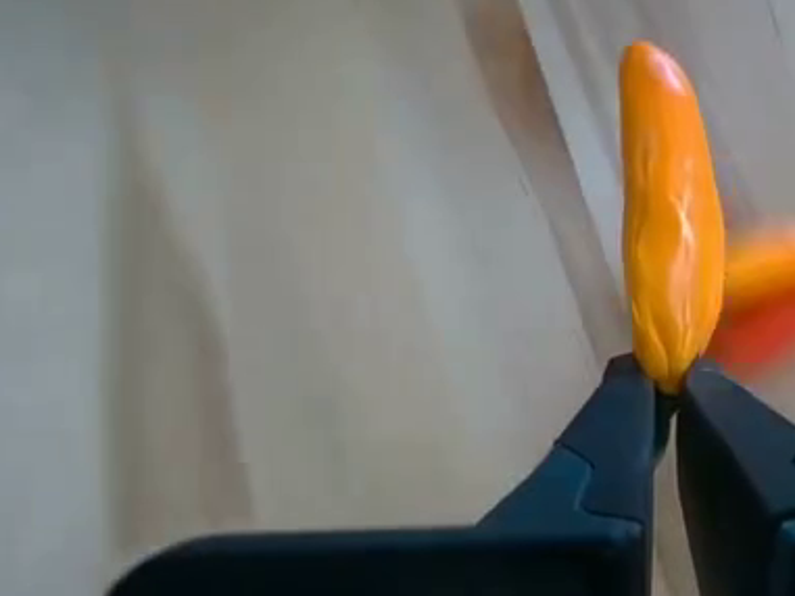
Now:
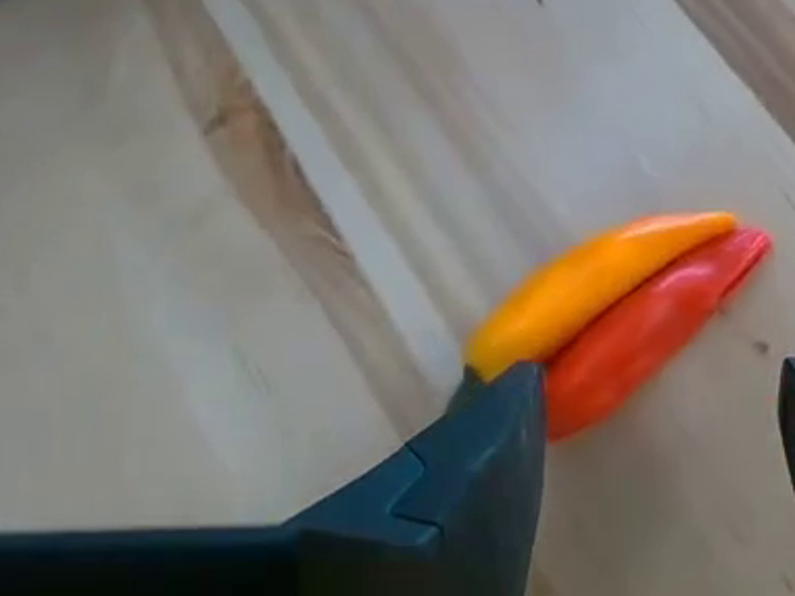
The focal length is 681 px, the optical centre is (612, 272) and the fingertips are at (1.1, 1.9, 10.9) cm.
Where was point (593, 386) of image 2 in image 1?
[765, 347]
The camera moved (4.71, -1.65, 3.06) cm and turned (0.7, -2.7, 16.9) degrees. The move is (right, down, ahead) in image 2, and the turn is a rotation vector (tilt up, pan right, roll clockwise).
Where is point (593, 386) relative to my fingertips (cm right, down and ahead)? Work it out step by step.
In image 1: (765, 347)
Lens distortion: small
With the camera's turn undone = (765, 347) rotated by (-0.7, 2.7, -16.9) degrees = (816, 303)
Shift in x = 816 - 593 = 223 px
Pixels from centre = 816 - 612 = 204 px
Depth = (focal length * move right - pixels from centre * move ahead) / shift = (681 * 4.71 - 204 * 3.06) / 223 = (3207.51 - 624.24) / 223 = 2583.27 / 223 = 11.6 cm
Right of the camera = (x - centre x) * depth / focal length = (593 - 612) * 11.6 / 681 = -0.3 cm
Down from the camera = (y - centre y) * depth / focal length = (386 - 272) * 11.6 / 681 = 1.9 cm
From the fingertips = (right, down, depth) - fingertips = (-0.3, 1.9, 11.6) - (1.1, 1.9, 10.9) = (-1.4, 0.0, 0.7) cm
Would closing now pinch that exact spot? maybe
